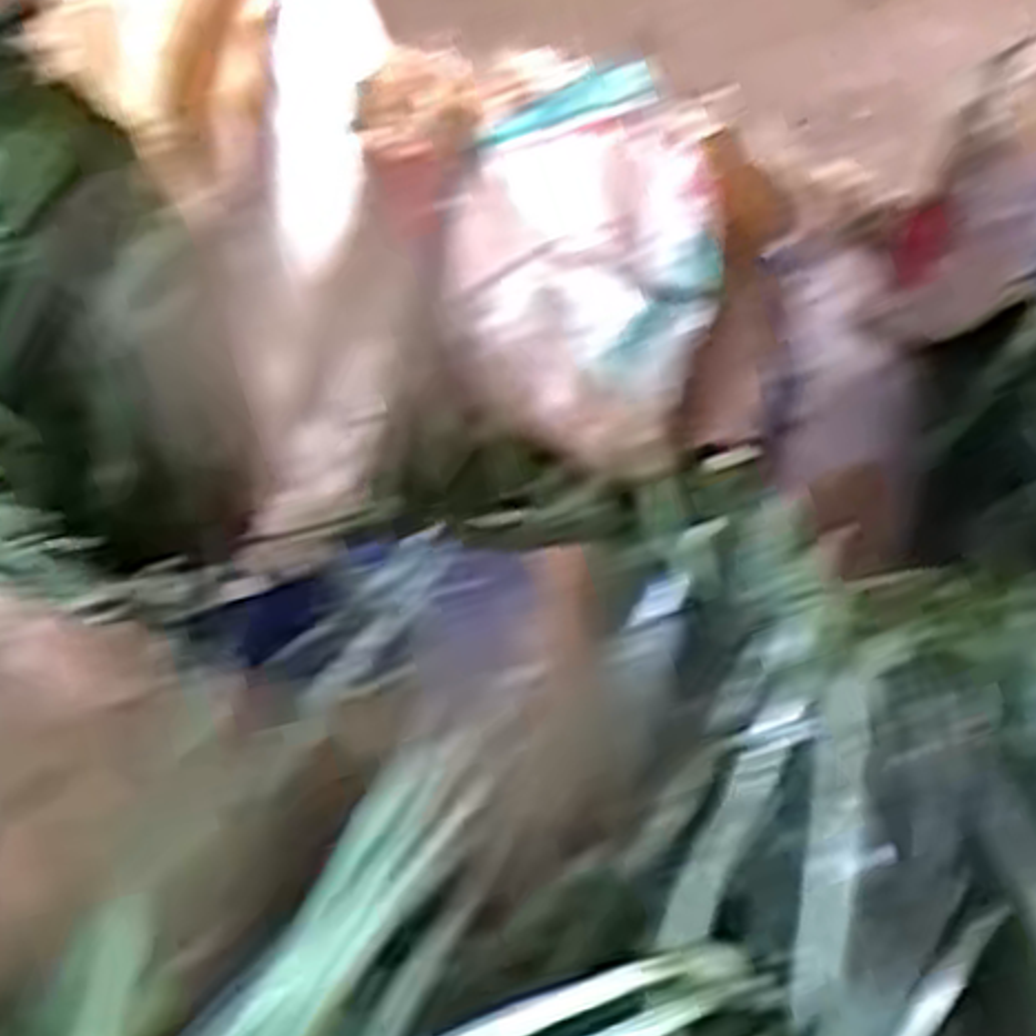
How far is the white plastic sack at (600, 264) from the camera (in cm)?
125.3
